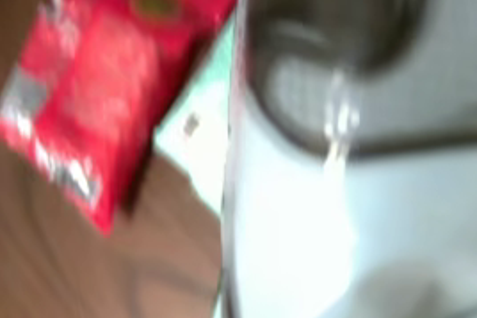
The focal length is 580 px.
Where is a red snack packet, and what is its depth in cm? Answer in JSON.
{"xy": [143, 2], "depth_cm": 32.3}
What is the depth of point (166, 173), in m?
0.343
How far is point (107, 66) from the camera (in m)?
0.322
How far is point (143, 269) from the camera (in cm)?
34.7
